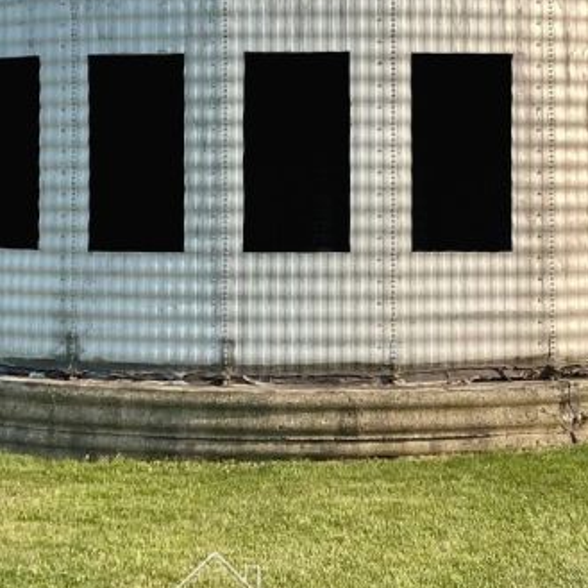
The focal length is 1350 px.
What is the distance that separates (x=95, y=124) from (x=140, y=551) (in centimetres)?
370

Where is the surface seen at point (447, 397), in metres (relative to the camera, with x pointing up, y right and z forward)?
(-0.65, 0.97, 8.80)

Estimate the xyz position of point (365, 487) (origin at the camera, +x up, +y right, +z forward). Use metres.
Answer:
(-1.11, 0.41, 8.01)

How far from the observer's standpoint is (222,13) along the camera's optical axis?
884 cm

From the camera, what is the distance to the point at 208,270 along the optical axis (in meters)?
8.98

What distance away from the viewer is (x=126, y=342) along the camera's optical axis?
9.13 meters

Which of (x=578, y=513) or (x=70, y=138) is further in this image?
(x=70, y=138)

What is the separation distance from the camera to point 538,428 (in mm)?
9078

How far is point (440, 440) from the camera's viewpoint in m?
8.85

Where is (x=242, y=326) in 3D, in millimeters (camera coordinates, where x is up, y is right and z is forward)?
(-211, -346, 9000)

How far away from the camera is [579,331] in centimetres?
948

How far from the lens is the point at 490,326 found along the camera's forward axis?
30.3ft

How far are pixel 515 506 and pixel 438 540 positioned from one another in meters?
0.82

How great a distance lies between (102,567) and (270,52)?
148 inches

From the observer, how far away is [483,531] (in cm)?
711

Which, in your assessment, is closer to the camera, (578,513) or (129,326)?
(578,513)

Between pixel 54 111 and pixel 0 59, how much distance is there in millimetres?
716

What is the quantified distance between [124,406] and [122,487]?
0.86m

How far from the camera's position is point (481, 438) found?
8926 millimetres

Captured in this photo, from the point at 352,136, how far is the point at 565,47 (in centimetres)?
165
